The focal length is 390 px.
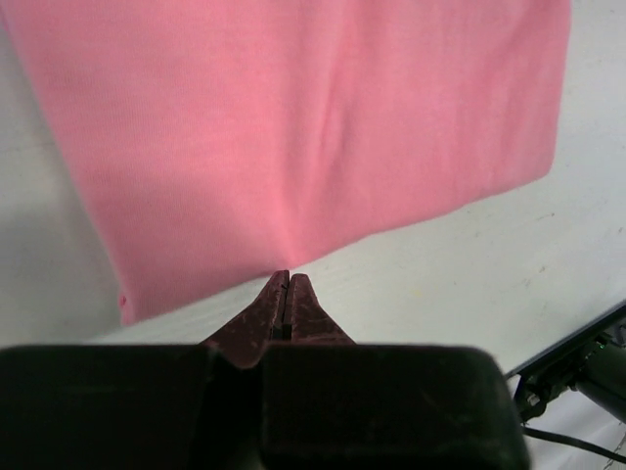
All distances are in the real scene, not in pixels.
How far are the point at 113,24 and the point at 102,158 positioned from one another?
0.038 meters

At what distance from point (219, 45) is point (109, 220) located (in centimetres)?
6.7

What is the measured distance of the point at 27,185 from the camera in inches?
4.48

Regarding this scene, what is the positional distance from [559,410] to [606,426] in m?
0.263

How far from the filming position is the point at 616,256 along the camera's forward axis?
0.346 m

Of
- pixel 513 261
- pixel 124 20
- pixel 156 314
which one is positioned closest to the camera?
pixel 124 20

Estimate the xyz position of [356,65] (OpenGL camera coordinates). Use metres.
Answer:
(0.019, 0.066, -0.146)

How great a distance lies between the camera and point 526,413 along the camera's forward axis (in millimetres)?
389

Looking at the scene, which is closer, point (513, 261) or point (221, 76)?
point (221, 76)

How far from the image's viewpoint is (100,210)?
0.123 m

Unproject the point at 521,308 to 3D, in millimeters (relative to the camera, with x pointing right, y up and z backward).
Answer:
(171, -56, -302)

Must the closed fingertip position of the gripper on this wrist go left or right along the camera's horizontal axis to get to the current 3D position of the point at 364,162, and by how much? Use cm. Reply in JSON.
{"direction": "right", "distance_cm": 3.1}

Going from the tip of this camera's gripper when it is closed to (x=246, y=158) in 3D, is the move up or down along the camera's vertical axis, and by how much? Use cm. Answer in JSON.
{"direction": "up", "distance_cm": 4.6}

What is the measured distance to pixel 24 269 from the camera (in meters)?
0.123

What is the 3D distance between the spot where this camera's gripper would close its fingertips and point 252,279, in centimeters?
2.3

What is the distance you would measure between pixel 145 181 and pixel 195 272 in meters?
0.040

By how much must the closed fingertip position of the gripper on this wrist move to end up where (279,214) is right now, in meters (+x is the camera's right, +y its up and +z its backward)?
(-0.005, 0.026, -0.006)

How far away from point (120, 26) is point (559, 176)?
10.21 inches

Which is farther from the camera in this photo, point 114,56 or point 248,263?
point 248,263

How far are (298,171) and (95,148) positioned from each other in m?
0.071

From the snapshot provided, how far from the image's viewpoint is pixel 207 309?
16.3 centimetres

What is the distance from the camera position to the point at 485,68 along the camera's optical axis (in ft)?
0.586

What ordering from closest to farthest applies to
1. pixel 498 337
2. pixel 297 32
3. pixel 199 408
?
pixel 199 408 → pixel 297 32 → pixel 498 337

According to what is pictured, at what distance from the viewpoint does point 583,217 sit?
286 mm

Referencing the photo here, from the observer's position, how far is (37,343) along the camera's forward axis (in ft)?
0.444

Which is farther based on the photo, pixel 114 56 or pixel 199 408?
pixel 114 56

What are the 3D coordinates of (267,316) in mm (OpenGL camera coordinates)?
(-10, -20, -98)
